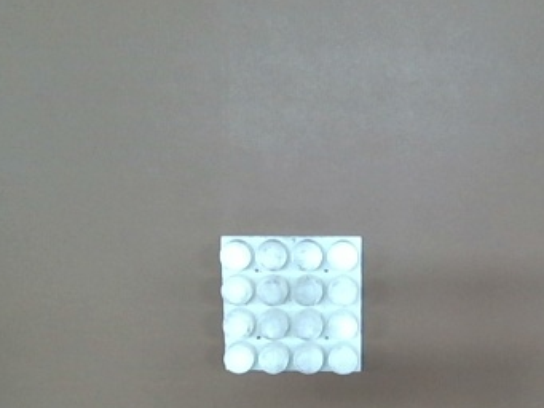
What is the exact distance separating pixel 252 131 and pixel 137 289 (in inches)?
7.20

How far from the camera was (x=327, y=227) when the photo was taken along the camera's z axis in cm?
56.2

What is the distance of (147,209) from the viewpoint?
0.589 meters

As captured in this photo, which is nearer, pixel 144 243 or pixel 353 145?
pixel 353 145

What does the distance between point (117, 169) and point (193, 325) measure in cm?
15.9

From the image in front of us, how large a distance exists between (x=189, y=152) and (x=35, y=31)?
6.63 inches

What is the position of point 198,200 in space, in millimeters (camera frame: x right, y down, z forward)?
(-65, -2, 580)

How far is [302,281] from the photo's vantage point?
1.800ft

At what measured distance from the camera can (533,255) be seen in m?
0.529

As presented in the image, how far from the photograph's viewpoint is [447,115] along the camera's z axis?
21.08 inches

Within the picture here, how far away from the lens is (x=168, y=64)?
575 millimetres

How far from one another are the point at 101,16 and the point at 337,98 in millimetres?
217

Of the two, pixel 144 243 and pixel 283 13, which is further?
pixel 144 243

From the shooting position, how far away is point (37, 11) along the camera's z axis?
0.592m

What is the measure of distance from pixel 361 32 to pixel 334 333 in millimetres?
264

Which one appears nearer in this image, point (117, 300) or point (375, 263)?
point (375, 263)

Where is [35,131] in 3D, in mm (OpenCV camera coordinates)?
(-210, -63, 601)

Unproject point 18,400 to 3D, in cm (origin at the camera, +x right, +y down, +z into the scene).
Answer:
(-24.7, 19.4, 62.3)

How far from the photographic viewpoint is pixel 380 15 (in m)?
0.540

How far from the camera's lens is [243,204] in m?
0.574

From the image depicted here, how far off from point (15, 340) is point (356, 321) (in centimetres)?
33.0
